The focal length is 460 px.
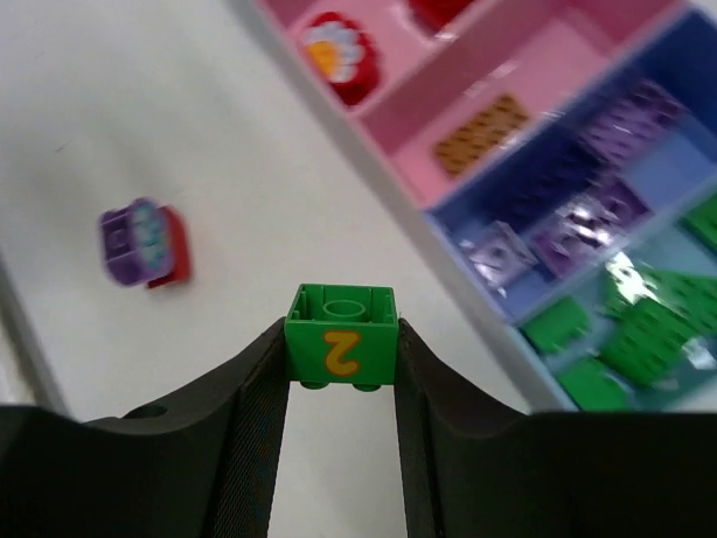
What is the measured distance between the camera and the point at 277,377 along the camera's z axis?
117 mm

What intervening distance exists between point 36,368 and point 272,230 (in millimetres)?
278

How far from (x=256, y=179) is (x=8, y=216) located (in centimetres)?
29.4

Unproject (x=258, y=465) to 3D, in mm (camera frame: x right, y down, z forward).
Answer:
(-21, 41, 95)

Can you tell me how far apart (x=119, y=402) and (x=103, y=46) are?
345 mm

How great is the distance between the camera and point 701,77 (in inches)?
9.70

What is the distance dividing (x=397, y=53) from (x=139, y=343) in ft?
1.048

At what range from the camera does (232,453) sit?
76mm

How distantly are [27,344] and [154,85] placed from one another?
10.93 inches

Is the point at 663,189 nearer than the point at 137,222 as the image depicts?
Yes

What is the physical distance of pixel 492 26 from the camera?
0.902ft

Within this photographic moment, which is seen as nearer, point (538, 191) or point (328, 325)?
point (328, 325)

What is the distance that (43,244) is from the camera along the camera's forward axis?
1.471 ft

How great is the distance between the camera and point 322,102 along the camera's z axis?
1.197 feet

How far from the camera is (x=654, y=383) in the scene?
0.800 ft

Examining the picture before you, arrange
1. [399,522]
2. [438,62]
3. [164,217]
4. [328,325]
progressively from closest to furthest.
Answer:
1. [328,325]
2. [438,62]
3. [399,522]
4. [164,217]

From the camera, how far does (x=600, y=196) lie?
0.268 m

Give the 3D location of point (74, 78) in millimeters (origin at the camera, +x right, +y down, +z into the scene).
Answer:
(-287, -192, 463)

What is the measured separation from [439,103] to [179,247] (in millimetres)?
230

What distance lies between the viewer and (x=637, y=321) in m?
0.246

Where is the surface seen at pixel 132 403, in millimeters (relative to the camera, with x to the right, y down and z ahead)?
(-194, 115, 390)

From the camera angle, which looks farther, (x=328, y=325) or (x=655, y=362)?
(x=655, y=362)

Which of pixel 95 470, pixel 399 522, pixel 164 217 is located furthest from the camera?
pixel 164 217
